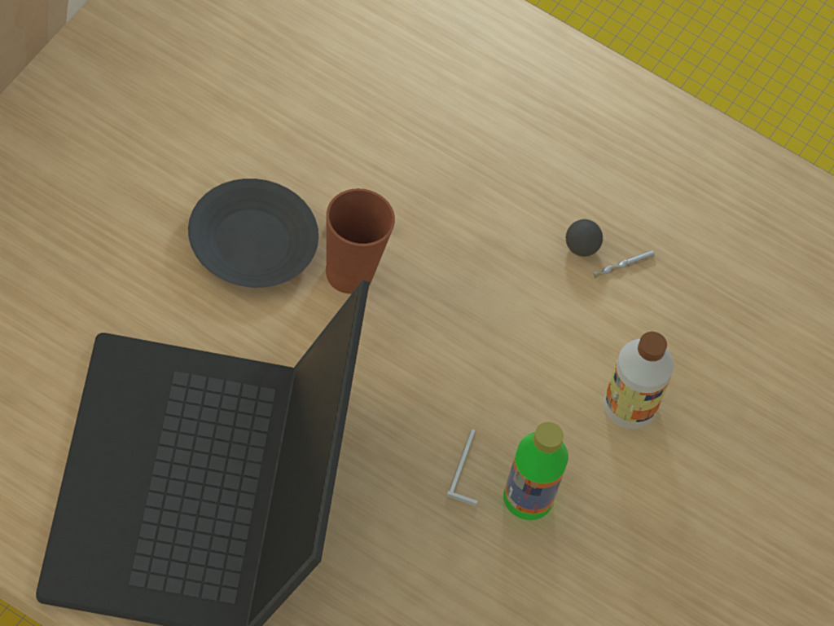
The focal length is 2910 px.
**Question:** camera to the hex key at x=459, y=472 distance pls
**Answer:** 3.13 metres

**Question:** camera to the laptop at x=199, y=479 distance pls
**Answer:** 3.08 metres

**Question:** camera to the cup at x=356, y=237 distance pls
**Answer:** 3.25 metres

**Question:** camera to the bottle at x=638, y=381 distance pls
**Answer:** 3.12 metres

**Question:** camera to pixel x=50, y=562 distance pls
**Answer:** 3.01 metres

